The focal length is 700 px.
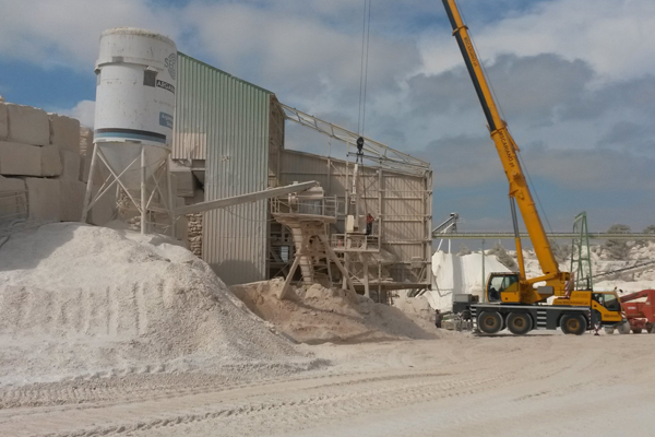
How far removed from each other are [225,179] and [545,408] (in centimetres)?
2134

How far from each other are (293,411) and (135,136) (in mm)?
11977

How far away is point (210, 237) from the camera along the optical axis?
29.7 m

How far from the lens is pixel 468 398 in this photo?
1189 cm

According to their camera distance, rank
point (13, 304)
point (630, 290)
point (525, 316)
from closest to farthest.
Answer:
1. point (13, 304)
2. point (525, 316)
3. point (630, 290)

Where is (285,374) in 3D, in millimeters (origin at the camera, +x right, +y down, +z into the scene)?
(-851, 3151, 14094)

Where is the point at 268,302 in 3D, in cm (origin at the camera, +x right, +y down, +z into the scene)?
(-205, 287, 2392)

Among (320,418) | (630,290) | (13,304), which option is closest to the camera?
(320,418)

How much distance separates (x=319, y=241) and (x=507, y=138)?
9242 millimetres

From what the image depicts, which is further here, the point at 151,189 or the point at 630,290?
the point at 630,290

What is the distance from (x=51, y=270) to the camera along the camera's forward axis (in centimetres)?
1543

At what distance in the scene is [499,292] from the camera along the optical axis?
2917 centimetres

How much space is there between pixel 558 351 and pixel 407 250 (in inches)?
531

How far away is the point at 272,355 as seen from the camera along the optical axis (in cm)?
1515

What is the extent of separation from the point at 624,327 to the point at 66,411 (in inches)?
1067

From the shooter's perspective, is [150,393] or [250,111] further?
[250,111]

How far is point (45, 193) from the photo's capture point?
64.6 ft

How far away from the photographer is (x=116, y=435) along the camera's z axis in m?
8.44

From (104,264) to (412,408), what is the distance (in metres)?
8.58

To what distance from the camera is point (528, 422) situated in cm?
988

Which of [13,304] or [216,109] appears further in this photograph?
[216,109]

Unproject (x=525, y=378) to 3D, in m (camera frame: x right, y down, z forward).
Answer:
(4.20, 3.39, 14.74)

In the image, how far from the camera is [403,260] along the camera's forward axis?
109 feet
